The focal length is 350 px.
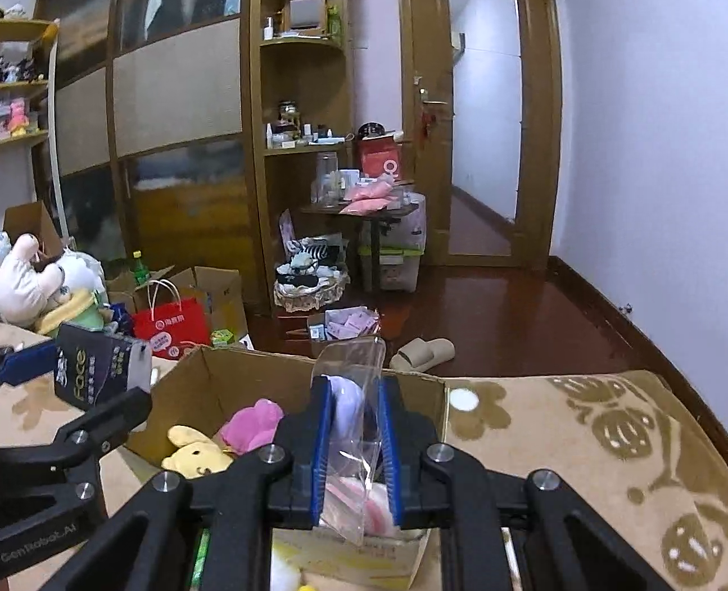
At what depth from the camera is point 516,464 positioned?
290 millimetres

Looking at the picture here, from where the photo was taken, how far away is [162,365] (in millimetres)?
448

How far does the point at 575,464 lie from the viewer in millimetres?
275

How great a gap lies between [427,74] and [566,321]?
4.646 ft

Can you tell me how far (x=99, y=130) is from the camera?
1.092 metres

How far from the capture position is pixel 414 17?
1.367 meters

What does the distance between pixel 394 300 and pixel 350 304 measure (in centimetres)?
24.5

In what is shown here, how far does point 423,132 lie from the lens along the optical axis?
64.42 inches

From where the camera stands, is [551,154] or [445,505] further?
[551,154]

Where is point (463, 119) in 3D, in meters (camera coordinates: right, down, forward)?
(0.542, -0.948, 1.653)

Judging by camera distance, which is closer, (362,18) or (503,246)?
(362,18)

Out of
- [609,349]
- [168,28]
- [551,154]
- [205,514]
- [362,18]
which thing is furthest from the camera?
[551,154]

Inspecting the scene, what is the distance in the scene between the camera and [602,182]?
1346mm

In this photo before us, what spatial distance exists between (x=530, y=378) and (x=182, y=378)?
1.337ft

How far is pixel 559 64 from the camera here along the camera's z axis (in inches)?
55.03

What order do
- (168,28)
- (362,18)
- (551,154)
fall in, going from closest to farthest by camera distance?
(168,28) < (362,18) < (551,154)

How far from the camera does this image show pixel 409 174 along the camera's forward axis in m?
1.743

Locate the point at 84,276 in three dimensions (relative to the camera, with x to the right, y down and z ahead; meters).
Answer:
(-0.874, -0.062, 0.825)

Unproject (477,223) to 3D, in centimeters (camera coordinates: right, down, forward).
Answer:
(65.7, -41.4, 190.5)

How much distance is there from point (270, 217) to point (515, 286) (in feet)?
4.315

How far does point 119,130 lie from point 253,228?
31.35 inches

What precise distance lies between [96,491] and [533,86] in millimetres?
2124

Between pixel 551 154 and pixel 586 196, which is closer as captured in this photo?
pixel 586 196
